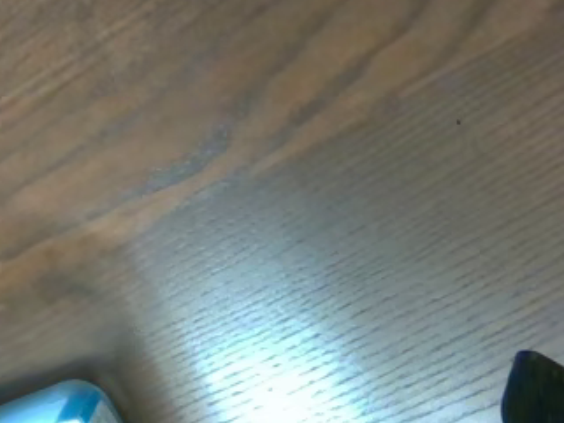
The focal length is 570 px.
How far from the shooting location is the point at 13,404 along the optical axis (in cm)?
28.7

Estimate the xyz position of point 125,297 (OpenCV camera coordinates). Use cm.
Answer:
(-7.7, 4.2, 27.5)

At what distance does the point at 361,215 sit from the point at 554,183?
0.082m

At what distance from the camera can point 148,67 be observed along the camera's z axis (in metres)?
0.248

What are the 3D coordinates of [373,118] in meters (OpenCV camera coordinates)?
(0.039, -0.041, 0.251)

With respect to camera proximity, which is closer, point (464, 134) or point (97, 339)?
point (464, 134)

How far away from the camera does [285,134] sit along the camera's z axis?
254mm

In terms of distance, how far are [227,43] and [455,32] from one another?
0.314 feet

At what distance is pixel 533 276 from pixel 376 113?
0.332 feet

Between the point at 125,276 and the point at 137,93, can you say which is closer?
the point at 137,93

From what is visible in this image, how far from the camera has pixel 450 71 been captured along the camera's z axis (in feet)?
0.806

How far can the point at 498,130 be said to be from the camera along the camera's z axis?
0.251m

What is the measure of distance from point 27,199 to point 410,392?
8.10 inches

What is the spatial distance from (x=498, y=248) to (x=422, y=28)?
0.102 meters

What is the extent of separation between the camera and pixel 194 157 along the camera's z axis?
257 mm

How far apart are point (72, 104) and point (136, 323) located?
0.363 ft

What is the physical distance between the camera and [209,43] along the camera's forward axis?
9.64 inches

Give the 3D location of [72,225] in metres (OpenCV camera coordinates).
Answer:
(-0.101, 0.007, 0.267)

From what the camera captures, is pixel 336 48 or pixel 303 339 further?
pixel 303 339

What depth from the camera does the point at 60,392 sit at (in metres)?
0.281

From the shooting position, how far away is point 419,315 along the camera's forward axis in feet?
0.895
